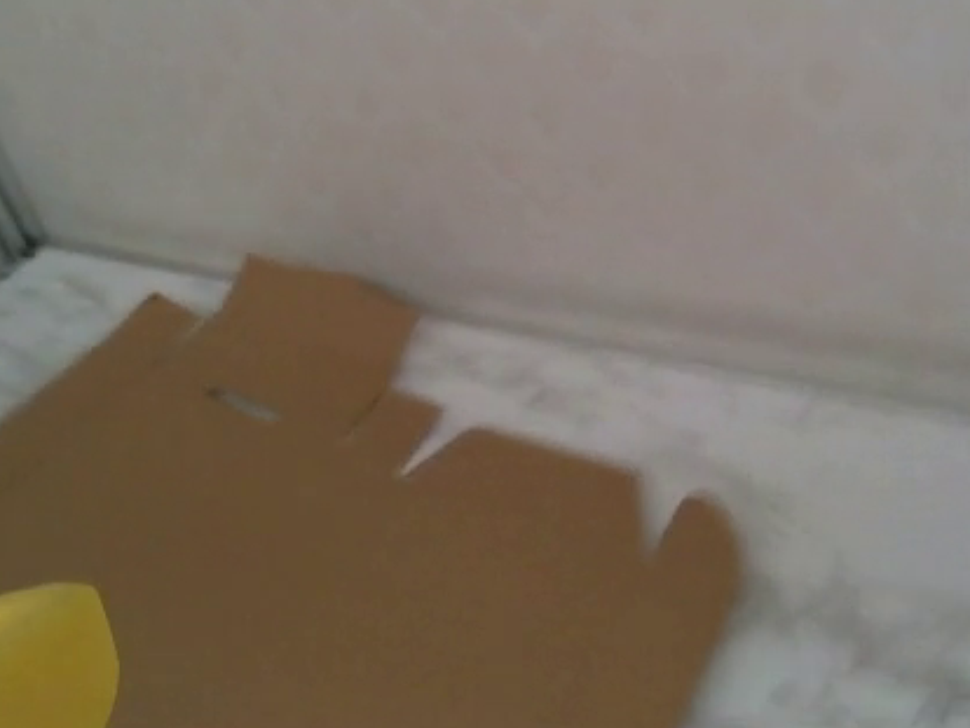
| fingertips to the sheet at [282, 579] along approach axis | 12 inches. |
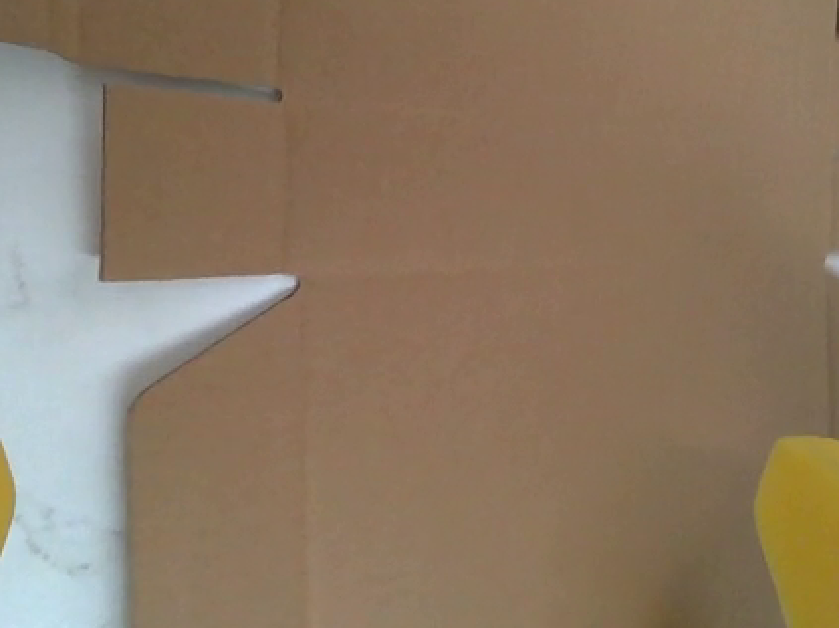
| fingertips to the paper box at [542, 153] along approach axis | 7 inches. |
